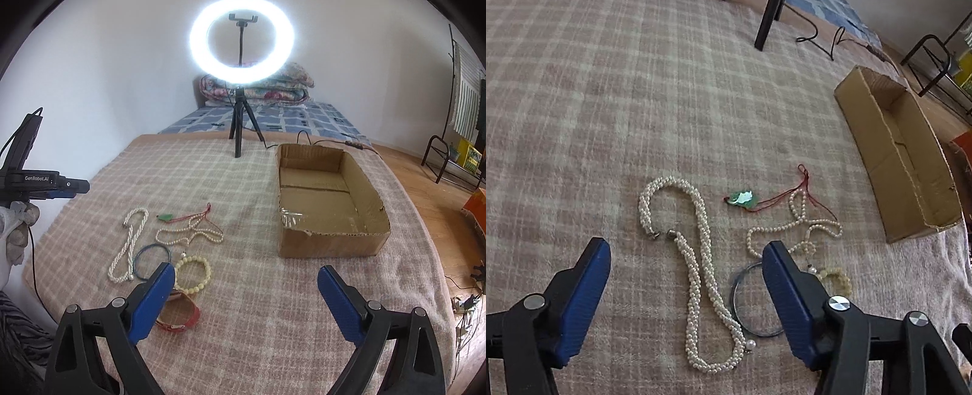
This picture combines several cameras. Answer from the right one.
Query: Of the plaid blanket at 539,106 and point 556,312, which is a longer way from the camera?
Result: Ranking the plaid blanket at 539,106 and point 556,312 by depth, the farther comes out as the plaid blanket at 539,106.
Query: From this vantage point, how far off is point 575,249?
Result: The distance from the camera to point 575,249 comes out to 20 cm.
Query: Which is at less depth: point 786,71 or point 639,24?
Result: Between point 786,71 and point 639,24, the lens is nearest to point 639,24.
